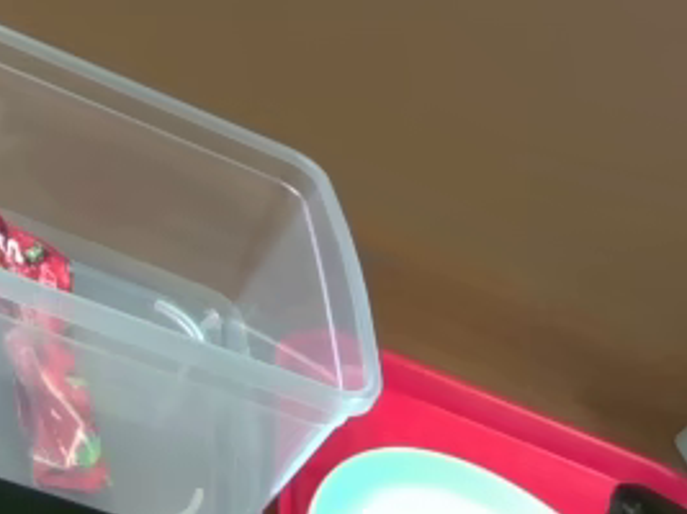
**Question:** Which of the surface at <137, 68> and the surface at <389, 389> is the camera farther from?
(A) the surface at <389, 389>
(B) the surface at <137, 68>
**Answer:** B

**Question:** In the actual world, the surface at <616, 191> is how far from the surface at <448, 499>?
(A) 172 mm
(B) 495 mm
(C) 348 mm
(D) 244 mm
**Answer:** C

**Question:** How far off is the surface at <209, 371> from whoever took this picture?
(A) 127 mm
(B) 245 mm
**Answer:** B

